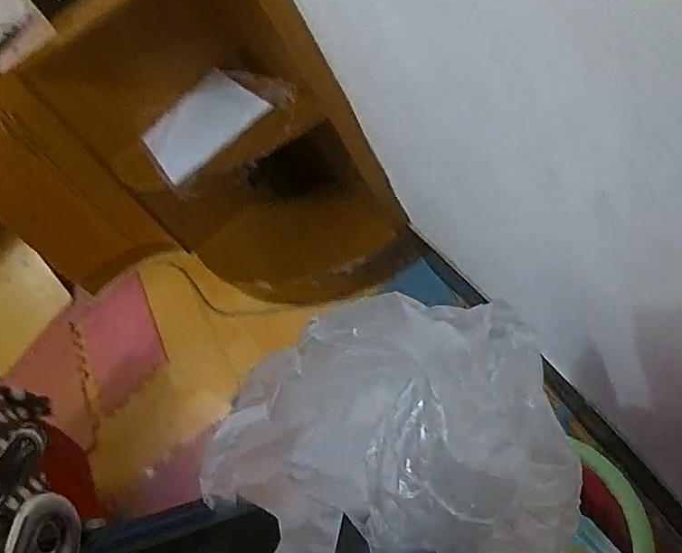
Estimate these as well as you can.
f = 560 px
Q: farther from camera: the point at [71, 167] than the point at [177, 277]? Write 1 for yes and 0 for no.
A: 0
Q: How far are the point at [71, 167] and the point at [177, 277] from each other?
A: 1.5 feet.
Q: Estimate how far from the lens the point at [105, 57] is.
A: 3.2 feet.
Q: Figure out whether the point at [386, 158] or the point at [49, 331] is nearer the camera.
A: The point at [386, 158].
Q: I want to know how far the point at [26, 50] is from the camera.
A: 2.7 feet.
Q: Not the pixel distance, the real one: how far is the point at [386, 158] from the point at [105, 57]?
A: 2.0 feet.
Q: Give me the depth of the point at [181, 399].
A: 4.2 feet.
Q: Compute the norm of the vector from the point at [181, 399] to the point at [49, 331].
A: 2.6 feet.
